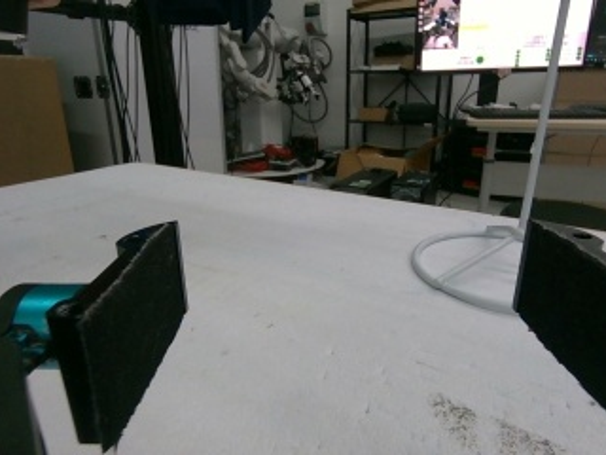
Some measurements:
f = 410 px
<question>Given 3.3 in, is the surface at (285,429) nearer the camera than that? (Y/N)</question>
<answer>N.</answer>
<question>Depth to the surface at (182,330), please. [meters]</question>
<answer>Estimated at 0.236 m.</answer>
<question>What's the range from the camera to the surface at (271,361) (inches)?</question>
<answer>8.2 in from the camera.</answer>
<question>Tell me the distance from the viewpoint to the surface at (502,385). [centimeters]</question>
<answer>The surface at (502,385) sits about 18.9 cm away.</answer>
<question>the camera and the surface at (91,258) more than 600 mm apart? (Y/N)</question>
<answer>N.</answer>
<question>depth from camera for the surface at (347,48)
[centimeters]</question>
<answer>Roughly 288.8 cm.</answer>
